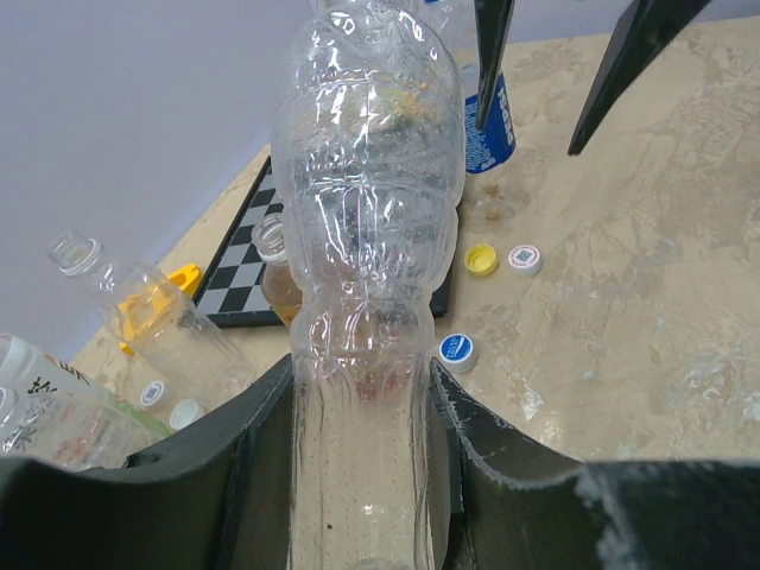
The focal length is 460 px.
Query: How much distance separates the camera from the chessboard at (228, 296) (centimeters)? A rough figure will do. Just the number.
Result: 53
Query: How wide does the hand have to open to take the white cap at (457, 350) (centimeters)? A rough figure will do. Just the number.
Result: 3
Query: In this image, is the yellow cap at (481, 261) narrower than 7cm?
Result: Yes
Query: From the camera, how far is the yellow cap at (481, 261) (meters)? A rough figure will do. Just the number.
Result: 0.45
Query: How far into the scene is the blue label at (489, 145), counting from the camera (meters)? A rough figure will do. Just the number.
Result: 0.42
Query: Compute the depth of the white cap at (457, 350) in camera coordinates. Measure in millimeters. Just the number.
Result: 384
